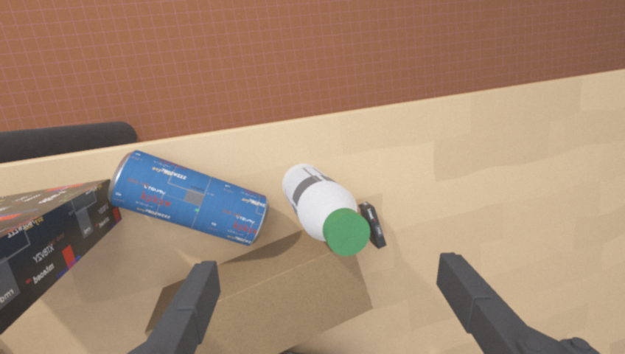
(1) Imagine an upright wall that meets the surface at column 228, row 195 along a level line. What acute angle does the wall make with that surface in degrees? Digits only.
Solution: 42
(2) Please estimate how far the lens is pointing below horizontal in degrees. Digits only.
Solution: 72
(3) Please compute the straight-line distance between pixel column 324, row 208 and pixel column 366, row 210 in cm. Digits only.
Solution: 13.4
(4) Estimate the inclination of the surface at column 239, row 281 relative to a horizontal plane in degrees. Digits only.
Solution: 90
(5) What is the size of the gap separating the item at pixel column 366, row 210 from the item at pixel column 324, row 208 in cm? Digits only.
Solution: 4.9
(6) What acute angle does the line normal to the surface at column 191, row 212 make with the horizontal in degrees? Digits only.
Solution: 82
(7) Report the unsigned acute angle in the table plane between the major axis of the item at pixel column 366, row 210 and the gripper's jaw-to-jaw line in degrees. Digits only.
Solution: 71
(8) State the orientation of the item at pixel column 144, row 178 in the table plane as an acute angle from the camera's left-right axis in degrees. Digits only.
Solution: 24
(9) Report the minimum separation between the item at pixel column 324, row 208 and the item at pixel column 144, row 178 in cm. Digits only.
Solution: 1.8
